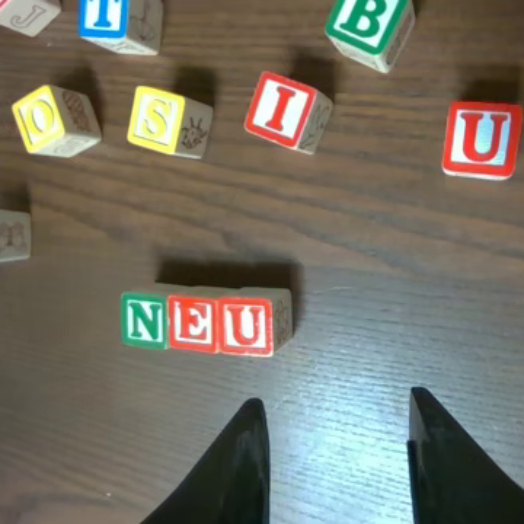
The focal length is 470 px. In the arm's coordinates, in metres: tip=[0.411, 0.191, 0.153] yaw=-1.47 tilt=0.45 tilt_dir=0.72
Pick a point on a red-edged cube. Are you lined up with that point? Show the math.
Red-edged cube: at (485, 124)
Spot straight below the gripper: (409, 308)
Error right in the picture ~ 0.034 m
Error up in the picture ~ 0.086 m
Picture right, in the arm's axes = (cos(yaw), sin(yaw)) = (cos(-1.47), sin(-1.47)) = (0.101, -0.995)
Picture up, in the arm's axes = (-sin(yaw), cos(yaw)) = (0.995, 0.101)
Move = error right * picture right + error up * picture up = 0.034 * (0.101, -0.995) + 0.086 * (0.995, 0.101) = (0.089, -0.025) m
Target = tip + move = (0.411, 0.191) + (0.089, -0.025) = (0.500, 0.166) m
Length of the move = sqrt(0.089**2 + (-0.025)**2) = 0.092 m
Lined up (within 0.02 m)? 0.092 >= 0.02, so no
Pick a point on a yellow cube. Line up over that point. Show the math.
Yellow cube: at (172, 121)
Spot straight below the gripper: (409, 308)
Error right in the picture ~ -0.118 m
Error up in the picture ~ 0.095 m
Picture right, in the arm's axes = (cos(yaw), sin(yaw)) = (cos(-1.47), sin(-1.47)) = (0.101, -0.995)
Picture up, in the arm's axes = (-sin(yaw), cos(yaw)) = (0.995, 0.101)
Move = error right * picture right + error up * picture up = -0.118 * (0.101, -0.995) + 0.095 * (0.995, 0.101) = (0.083, 0.127) m
Target = tip + move = (0.411, 0.191) + (0.083, 0.127) = (0.494, 0.318) m
Length of the move = sqrt(0.083**2 + 0.127**2) = 0.152 m
Already lined up (within 0.02 m)? 0.152 >= 0.02, so no
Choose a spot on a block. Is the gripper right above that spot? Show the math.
Block: at (291, 109)
Spot straight below the gripper: (409, 308)
Error right in the picture ~ -0.054 m
Error up in the picture ~ 0.097 m
Picture right, in the arm's axes = (cos(yaw), sin(yaw)) = (cos(-1.47), sin(-1.47)) = (0.101, -0.995)
Picture up, in the arm's axes = (-sin(yaw), cos(yaw)) = (0.995, 0.101)
Move = error right * picture right + error up * picture up = -0.054 * (0.101, -0.995) + 0.097 * (0.995, 0.101) = (0.091, 0.064) m
Target = tip + move = (0.411, 0.191) + (0.091, 0.064) = (0.502, 0.255) m
Length of the move = sqrt(0.091**2 + 0.064**2) = 0.111 m
Lined up (within 0.02 m)? 0.111 >= 0.02, so no
